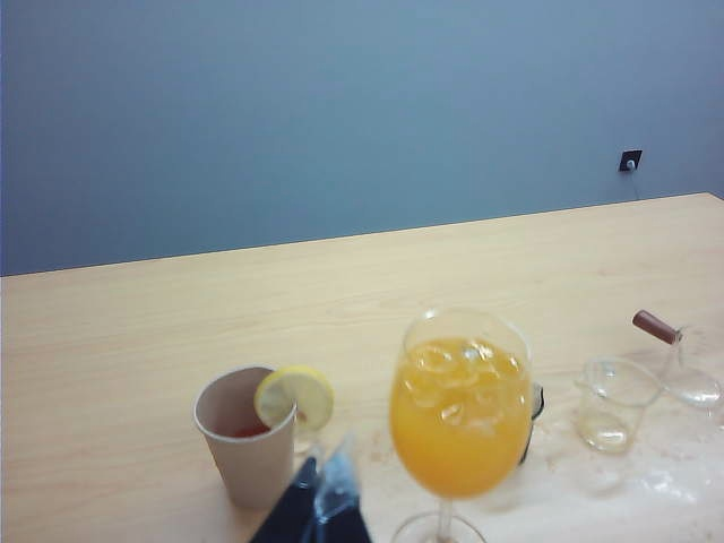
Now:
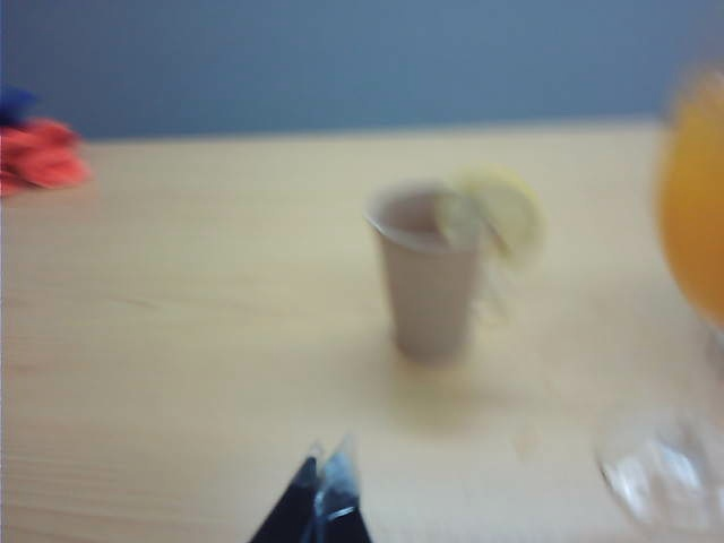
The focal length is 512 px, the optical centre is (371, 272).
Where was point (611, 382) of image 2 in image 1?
[399, 497]
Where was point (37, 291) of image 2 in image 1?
out of view
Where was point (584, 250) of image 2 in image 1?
[380, 364]
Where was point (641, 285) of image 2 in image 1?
hidden
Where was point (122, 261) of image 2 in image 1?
out of view
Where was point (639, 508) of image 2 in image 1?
out of view
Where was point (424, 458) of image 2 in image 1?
out of view
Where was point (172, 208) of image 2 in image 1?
out of view
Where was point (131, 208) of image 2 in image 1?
out of view
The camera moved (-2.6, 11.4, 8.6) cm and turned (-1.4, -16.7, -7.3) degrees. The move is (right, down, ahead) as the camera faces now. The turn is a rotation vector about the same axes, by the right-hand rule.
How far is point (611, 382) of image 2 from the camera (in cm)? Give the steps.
In image 1: (399, 497)
Lens distortion: small
With the camera's turn undone = (399, 497) rotated by (1.4, 16.7, 7.3) degrees = (524, 505)
Disparity in y = 505 − 382 = 123 px
Pixels from centre = 505 − 272 = 233 px
Depth = (focal length × move down − pixels from centre × move ahead) / disparity = (512 × 11.4 − 233 × 8.6) / 123 = (5836.8 − 2003.8) / 123 = 3833 / 123 = 31.2 cm
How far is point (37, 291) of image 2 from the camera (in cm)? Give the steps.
In image 1: out of view, so can't triangulate
Estimated depth ≈ 43.1 cm
